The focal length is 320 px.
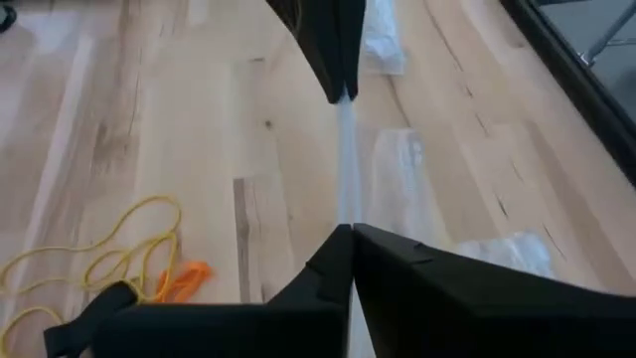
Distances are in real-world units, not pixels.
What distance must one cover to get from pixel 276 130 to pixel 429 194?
0.519 feet

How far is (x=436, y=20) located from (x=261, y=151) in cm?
28.4

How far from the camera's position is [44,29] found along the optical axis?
39.9 centimetres

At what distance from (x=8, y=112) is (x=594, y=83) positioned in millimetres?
611

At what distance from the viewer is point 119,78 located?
35.9cm

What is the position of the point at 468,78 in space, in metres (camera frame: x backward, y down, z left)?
(-0.356, -0.114, -0.166)

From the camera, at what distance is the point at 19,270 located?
257 mm

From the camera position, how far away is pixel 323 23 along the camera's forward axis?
12.6 centimetres

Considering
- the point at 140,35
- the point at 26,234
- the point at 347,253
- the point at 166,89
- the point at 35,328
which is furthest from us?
the point at 140,35

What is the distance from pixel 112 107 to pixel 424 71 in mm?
342

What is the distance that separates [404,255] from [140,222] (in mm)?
270

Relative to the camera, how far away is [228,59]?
37.1 centimetres

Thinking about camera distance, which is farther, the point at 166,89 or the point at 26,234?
the point at 166,89

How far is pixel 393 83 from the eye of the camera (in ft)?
1.156

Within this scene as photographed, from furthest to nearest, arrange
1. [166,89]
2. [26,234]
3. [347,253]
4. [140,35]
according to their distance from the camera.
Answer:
[140,35], [166,89], [26,234], [347,253]

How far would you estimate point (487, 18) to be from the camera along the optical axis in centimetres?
40.5

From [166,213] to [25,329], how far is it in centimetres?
12.5

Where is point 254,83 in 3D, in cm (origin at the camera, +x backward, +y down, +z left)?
(-35.3, -10.7, 7.1)

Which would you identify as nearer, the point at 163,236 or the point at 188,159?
the point at 163,236

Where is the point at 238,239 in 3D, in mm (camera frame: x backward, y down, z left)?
(-269, 49, 67)

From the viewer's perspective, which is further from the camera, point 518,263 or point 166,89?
point 166,89

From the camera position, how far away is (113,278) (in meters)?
0.253

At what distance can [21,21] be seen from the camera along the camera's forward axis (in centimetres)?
40.7
